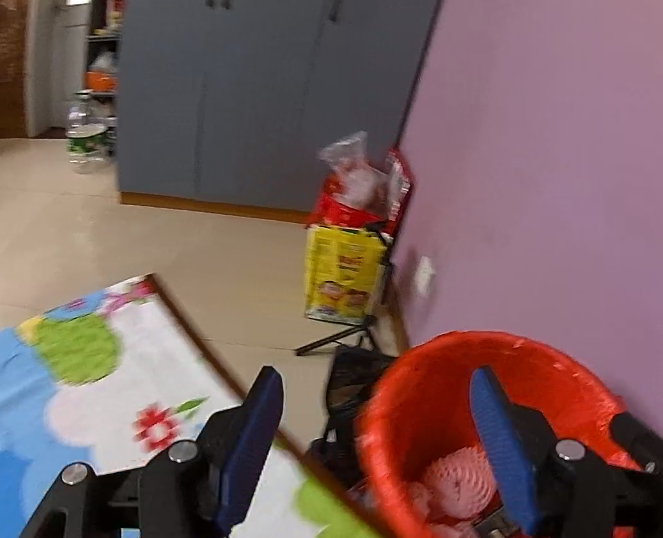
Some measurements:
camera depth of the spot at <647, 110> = 0.349m
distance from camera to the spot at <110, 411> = 0.267m
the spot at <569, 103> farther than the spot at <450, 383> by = 0.150m
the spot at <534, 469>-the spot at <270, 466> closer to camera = the spot at <534, 469>
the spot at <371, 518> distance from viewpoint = 0.238m
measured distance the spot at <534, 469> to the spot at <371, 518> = 0.220m
